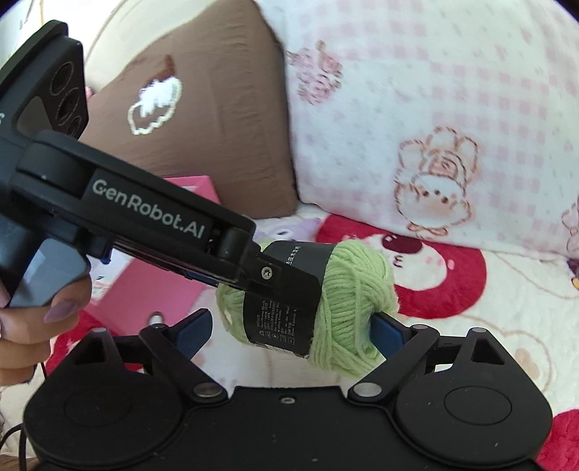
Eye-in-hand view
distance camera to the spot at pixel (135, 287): 8.8 inches
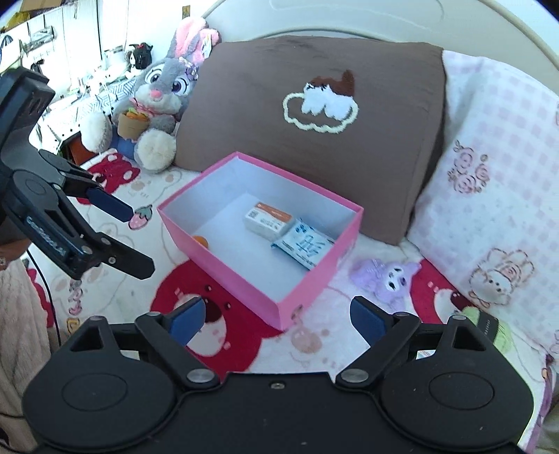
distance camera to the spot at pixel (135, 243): 20.2 inches
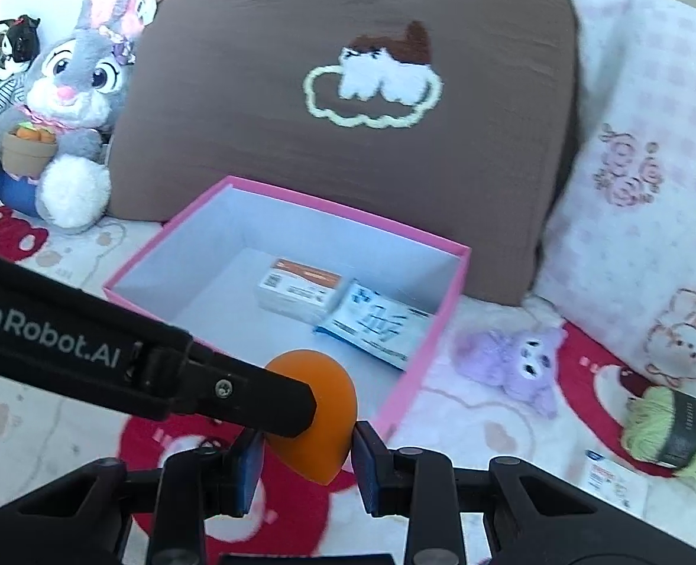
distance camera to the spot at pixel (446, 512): 2.6 inches
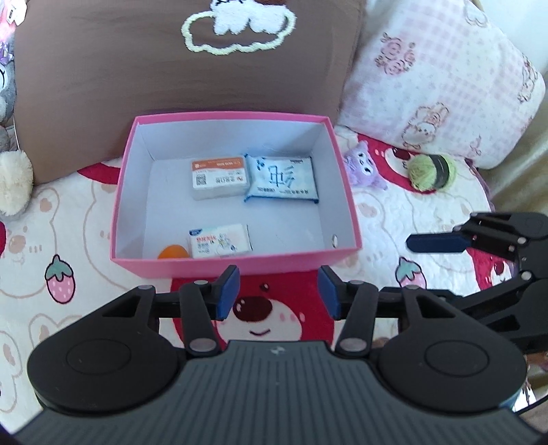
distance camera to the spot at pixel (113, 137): 13.4 inches
